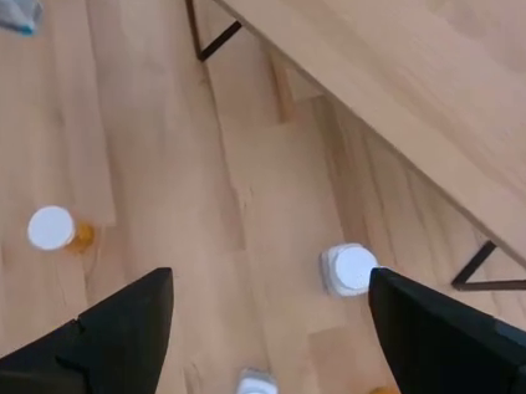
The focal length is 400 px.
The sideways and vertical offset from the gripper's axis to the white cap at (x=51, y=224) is 19.5 centimeters left and 9.4 centimeters down.
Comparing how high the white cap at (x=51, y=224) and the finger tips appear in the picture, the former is higher.
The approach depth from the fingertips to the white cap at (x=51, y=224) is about 27.1 centimeters.
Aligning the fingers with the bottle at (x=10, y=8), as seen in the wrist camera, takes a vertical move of 10.3 centimeters up.
